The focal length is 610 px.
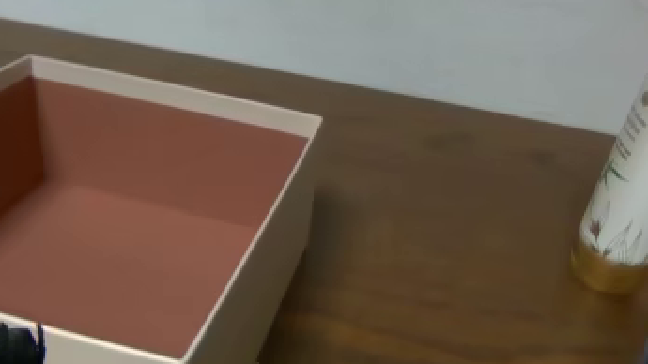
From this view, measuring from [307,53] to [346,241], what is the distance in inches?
10.40

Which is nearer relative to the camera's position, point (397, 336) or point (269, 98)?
point (397, 336)

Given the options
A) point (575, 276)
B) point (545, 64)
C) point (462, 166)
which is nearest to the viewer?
point (575, 276)

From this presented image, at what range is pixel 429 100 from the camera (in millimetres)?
602

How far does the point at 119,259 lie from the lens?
14.20 inches

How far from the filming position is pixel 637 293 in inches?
15.15

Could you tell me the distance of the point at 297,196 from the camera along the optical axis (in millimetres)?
324

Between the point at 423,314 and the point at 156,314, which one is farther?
the point at 423,314

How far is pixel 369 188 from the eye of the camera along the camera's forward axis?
0.46 m

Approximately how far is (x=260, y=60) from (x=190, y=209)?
261 millimetres

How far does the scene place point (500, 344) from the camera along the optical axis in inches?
13.26

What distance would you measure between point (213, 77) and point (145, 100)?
0.23 m

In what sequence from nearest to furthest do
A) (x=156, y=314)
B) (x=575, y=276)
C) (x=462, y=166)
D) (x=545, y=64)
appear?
(x=156, y=314), (x=575, y=276), (x=462, y=166), (x=545, y=64)

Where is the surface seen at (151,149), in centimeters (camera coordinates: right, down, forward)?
(-10.8, -2.1, 38.4)

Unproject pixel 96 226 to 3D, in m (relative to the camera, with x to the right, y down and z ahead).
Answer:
(-0.141, 0.027, 0.383)

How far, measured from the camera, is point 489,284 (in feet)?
1.24

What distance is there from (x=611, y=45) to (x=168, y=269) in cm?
42.8

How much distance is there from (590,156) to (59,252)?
1.428ft

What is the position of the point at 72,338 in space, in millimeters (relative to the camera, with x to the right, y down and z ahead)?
(-81, 51, 201)

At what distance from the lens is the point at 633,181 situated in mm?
338

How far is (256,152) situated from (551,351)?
201 millimetres

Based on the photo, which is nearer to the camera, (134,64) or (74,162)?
(74,162)

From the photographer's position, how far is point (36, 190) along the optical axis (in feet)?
1.33
